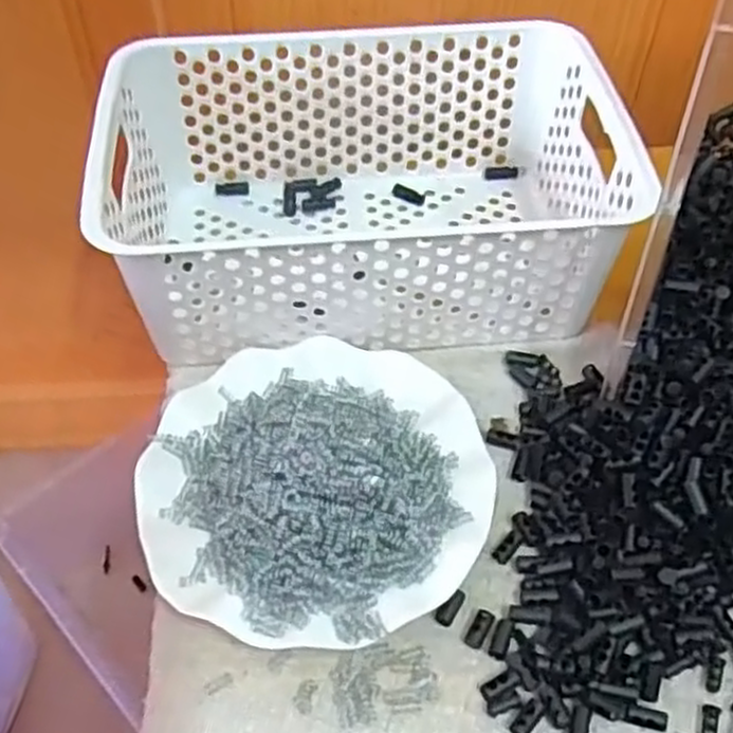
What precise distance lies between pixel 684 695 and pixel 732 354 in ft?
0.587

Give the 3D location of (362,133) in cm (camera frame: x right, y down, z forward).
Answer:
(-0.3, -16.8, 60.4)

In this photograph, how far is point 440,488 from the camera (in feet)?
1.439

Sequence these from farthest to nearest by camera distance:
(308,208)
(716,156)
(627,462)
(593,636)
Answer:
1. (308,208)
2. (716,156)
3. (627,462)
4. (593,636)

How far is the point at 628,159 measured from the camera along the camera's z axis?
1.569ft

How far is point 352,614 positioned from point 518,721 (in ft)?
0.296

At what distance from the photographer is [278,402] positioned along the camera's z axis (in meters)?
0.473

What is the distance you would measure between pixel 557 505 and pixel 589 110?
0.843 ft

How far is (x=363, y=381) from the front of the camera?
0.490 meters

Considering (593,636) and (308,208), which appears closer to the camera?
(593,636)

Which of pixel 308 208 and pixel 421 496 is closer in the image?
pixel 421 496

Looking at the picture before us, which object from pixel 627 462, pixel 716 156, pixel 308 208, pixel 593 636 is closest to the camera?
pixel 593 636

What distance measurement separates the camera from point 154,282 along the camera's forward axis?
45.3 centimetres

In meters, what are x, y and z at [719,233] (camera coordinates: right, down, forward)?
(0.197, -0.074, 0.467)

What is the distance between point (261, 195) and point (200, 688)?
358 mm

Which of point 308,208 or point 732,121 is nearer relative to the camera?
point 732,121

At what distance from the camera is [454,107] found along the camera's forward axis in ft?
1.957

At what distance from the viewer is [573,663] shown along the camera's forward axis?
39.1 cm

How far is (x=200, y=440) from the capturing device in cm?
46.3

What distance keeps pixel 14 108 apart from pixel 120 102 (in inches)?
8.82

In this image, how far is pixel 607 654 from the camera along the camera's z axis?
39.0 centimetres

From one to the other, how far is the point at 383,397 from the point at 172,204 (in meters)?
0.237

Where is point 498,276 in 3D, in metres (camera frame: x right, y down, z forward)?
(0.074, -0.050, 0.469)
